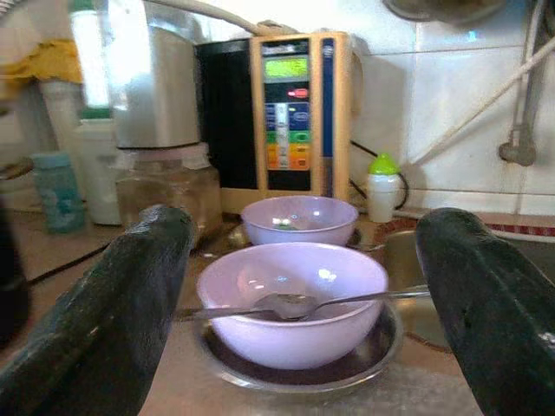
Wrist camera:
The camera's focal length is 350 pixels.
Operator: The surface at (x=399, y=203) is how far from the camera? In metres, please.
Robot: approx. 0.640 metres
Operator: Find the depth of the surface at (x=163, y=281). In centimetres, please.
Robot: approx. 7.9 centimetres
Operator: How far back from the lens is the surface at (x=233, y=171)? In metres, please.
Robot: approx. 0.559 metres
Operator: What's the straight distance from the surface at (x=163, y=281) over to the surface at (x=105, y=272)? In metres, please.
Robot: approx. 0.015 metres
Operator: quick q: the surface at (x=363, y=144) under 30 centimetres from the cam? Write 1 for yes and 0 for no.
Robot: 0
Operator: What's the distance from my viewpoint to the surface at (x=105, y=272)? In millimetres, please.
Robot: approx. 66 millimetres
